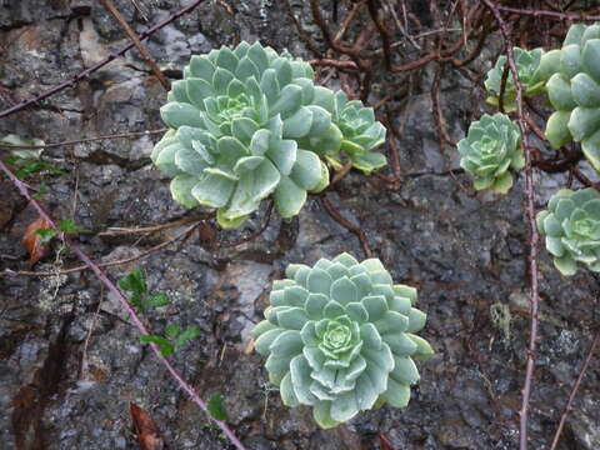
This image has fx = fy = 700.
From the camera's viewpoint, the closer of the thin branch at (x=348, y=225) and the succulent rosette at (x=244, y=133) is the succulent rosette.
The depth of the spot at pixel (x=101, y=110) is 74.1 centimetres.
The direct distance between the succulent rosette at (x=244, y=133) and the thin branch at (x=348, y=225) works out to 21.1 centimetres.
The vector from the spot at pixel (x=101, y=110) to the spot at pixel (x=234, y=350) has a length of 29.5 centimetres.
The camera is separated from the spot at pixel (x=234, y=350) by 64.5 centimetres.
